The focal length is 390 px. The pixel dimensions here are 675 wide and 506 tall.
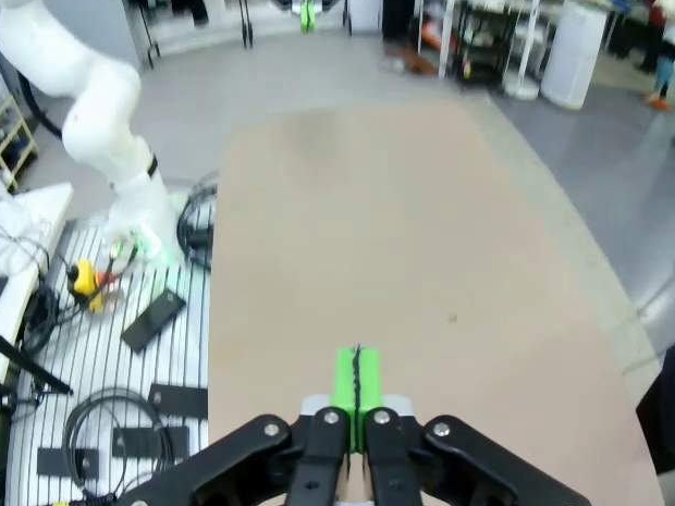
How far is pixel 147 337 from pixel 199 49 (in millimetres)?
3776

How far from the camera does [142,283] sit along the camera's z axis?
0.777m

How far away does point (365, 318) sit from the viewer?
548 millimetres

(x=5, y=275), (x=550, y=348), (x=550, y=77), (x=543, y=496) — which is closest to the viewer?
(x=543, y=496)

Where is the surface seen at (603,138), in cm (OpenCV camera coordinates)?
(201.8, -88.3, 237.8)

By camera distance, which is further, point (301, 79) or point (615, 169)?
point (301, 79)

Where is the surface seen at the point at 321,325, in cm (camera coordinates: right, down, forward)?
(-2.2, 10.3, 54.2)

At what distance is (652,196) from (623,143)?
60.6 cm

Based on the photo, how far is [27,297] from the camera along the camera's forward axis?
2.266 feet

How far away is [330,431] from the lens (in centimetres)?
10.6

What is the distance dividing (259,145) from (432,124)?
398mm

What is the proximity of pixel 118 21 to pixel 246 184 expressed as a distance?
3.378 m

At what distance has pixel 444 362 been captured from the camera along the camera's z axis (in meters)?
0.498

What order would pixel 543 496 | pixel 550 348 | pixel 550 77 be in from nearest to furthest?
pixel 543 496, pixel 550 348, pixel 550 77

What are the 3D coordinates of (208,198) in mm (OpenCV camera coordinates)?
(-311, -132, 899)

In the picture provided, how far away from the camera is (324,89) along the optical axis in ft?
8.923

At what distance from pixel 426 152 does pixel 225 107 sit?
228.4 cm

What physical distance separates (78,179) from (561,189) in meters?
3.141

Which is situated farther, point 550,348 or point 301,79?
point 301,79

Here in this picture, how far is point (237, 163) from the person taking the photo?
2.574 ft

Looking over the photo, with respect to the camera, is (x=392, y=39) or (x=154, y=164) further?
(x=392, y=39)

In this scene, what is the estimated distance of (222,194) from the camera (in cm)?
72.8

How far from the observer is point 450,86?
2.728 meters
